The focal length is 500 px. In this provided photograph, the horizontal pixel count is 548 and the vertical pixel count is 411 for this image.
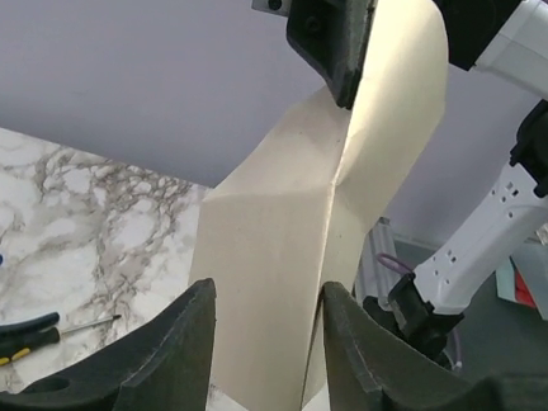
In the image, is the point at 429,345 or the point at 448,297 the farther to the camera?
the point at 429,345

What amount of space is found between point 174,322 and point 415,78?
107 millimetres

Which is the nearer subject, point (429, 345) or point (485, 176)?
point (429, 345)

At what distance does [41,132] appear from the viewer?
33.08 inches

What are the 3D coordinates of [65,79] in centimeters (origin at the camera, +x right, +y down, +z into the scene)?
(-31.8, -19.2, 77.6)

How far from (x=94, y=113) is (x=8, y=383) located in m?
0.449

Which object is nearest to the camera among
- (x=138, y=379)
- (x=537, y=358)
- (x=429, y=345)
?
(x=138, y=379)

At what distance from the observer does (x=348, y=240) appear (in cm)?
16.0

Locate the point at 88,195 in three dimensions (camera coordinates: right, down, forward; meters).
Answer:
(-0.274, -0.013, 0.743)

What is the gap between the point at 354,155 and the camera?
0.480 ft

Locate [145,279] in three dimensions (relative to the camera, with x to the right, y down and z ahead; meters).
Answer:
(-0.172, 0.099, 0.665)

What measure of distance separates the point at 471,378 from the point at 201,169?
550 mm

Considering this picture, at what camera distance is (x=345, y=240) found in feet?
0.518

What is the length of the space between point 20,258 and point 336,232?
22.96 inches

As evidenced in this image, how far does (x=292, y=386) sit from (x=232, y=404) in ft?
1.517

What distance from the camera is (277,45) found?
0.725 metres

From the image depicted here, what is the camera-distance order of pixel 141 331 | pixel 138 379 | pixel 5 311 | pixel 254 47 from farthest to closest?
pixel 254 47, pixel 5 311, pixel 141 331, pixel 138 379

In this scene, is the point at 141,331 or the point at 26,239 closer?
the point at 141,331

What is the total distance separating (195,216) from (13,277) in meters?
0.275

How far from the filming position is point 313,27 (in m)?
0.207

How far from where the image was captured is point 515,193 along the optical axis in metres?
0.510

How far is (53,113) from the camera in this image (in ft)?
2.678

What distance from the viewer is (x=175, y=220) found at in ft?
2.520
